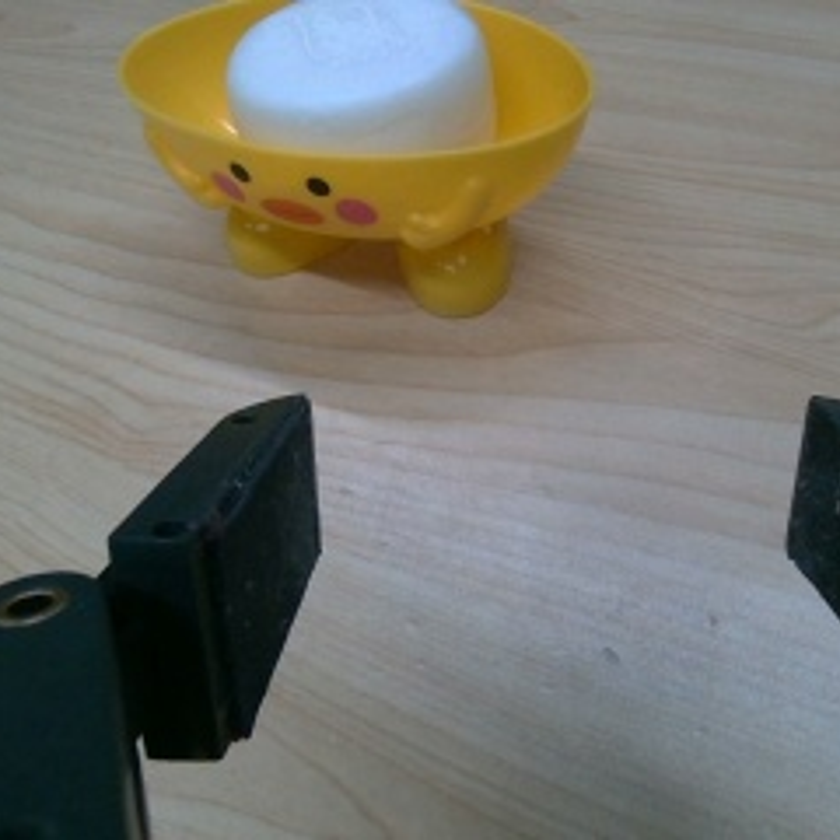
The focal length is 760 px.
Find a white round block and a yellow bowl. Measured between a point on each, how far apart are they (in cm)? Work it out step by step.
White round block: pixel (355, 75), depth ≈ 17.1 cm
Yellow bowl: pixel (309, 201), depth ≈ 17.8 cm
Offset across the image ≈ 2.9 cm
Depth offset = 17.8 − 17.1 = 0.7 cm
Distance = √(offset across the image² + depth offset²) = √(2.9² + 0.7²) = 3.0 cm
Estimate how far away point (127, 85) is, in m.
0.191
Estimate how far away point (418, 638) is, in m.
0.159
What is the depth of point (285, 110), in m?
0.169
